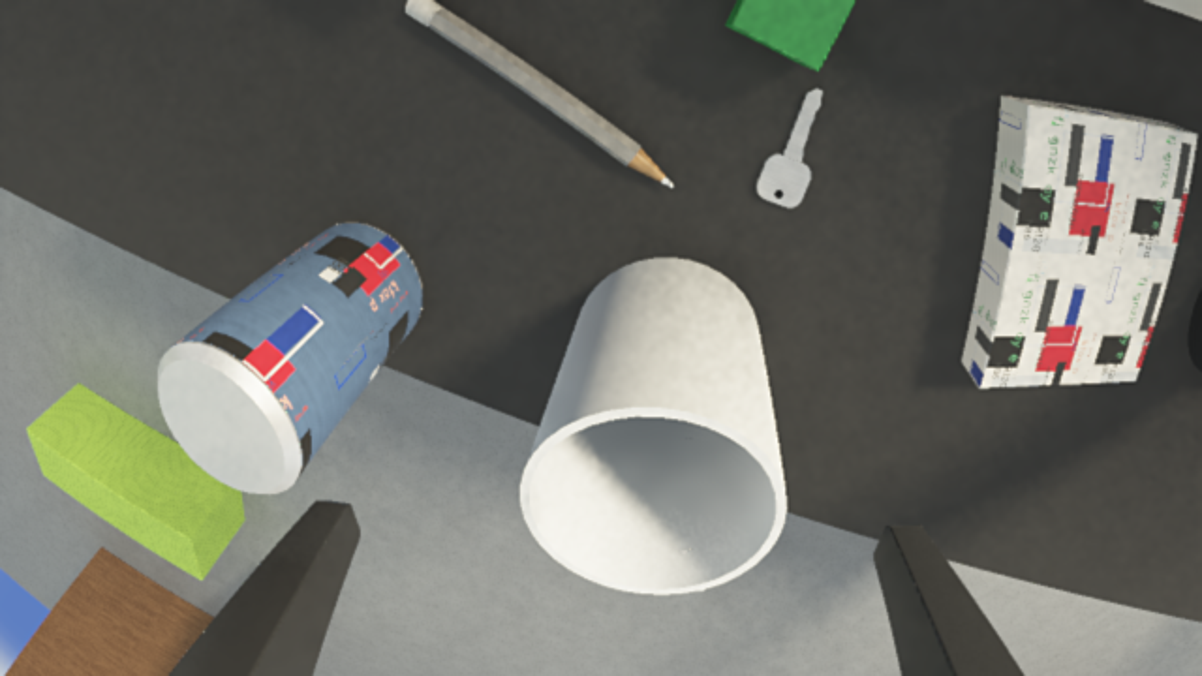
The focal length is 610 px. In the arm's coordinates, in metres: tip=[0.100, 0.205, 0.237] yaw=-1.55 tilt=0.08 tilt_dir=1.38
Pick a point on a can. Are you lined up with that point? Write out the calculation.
Can: at (290, 357)
Spot straight below the gripper: (665, 202)
Error right in the picture ≈ -0.118 m
Error up in the picture ≈ -0.027 m
Picture right, in the arm's axes = (cos(yaw), sin(yaw)) = (cos(-1.55), sin(-1.55)) = (0.021, -1.000)
Picture up, in the arm's axes = (-sin(yaw), cos(yaw)) = (1.000, 0.021)
Move = error right × picture right + error up × picture up = -0.118 × (0.021, -1.000) + (-0.027) × (1.000, 0.021) = (-0.029, 0.117) m
Goal = tip + move = (0.100, 0.205) + (-0.029, 0.117) = (0.071, 0.322) m
Length of the move = √((-0.029)² + 0.117²) = 0.121 m
Lined up (within 0.02 m)? 0.121 ≥ 0.02, so no
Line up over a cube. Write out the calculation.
Cube: at (793, 27)
Spot straight below the gripper: (665, 202)
Error right in the picture ≈ 0.041 m
Error up in the picture ≈ 0.076 m
Picture right, in the arm's axes = (cos(yaw), sin(yaw)) = (cos(-1.55), sin(-1.55)) = (0.021, -1.000)
Picture up, in the arm's axes = (-sin(yaw), cos(yaw)) = (1.000, 0.021)
Move = error right × picture right + error up × picture up = 0.041 × (0.021, -1.000) + 0.076 × (1.000, 0.021) = (0.077, -0.039) m
Goal = tip + move = (0.100, 0.205) + (0.077, -0.039) = (0.177, 0.166) m
Length of the move = √(0.077² + (-0.039)²) = 0.086 m
Lined up before the move (within 0.02 m)? 0.086 ≥ 0.02, so no
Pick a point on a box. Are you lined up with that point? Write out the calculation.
Box: at (1075, 245)
Spot straight below the gripper: (665, 202)
Error right in the picture ≈ 0.179 m
Error up in the picture ≈ 0.010 m, ignoring height (the point only appears below the landing spot because of the viewpoint)
Picture right, in the arm's axes = (cos(yaw), sin(yaw)) = (cos(-1.55), sin(-1.55)) = (0.021, -1.000)
Picture up, in the arm's axes = (-sin(yaw), cos(yaw)) = (1.000, 0.021)
Move = error right × picture right + error up × picture up = 0.179 × (0.021, -1.000) + 0.010 × (1.000, 0.021) = (0.014, -0.179) m
Goal = tip + move = (0.100, 0.205) + (0.014, -0.179) = (0.114, 0.026) m
Length of the move = √(0.014² + (-0.179)²) = 0.180 m
Lined up (within 0.02 m)? 0.180 ≥ 0.02, so no
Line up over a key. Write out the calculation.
Key: at (789, 162)
Spot straight below the gripper: (665, 202)
Error right in the picture ≈ 0.049 m
Error up in the picture ≈ 0.022 m
Picture right, in the arm's axes = (cos(yaw), sin(yaw)) = (cos(-1.55), sin(-1.55)) = (0.021, -1.000)
Picture up, in the arm's axes = (-sin(yaw), cos(yaw)) = (1.000, 0.021)
Move = error right × picture right + error up × picture up = 0.049 × (0.021, -1.000) + 0.022 × (1.000, 0.021) = (0.023, -0.049) m
Goal = tip + move = (0.100, 0.205) + (0.023, -0.049) = (0.123, 0.156) m
Length of the move = √(0.023² + (-0.049)²) = 0.054 m
Lined up before the move (within 0.02 m)? 0.054 ≥ 0.02, so no
